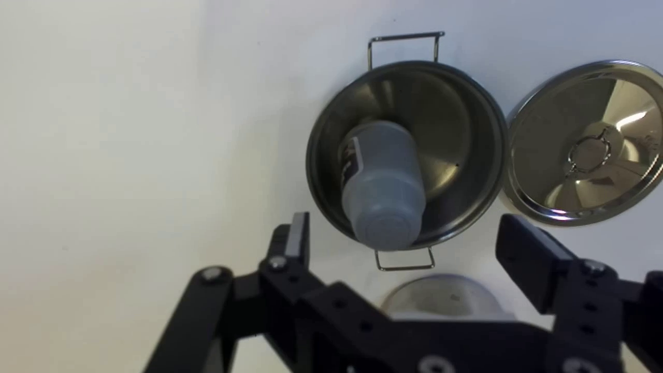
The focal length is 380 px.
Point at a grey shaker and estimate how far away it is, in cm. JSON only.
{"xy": [385, 176], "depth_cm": 17.0}
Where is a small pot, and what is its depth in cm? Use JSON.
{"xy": [435, 103], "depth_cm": 19.8}
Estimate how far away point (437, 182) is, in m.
0.218
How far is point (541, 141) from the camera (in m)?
0.221
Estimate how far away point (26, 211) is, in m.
0.255
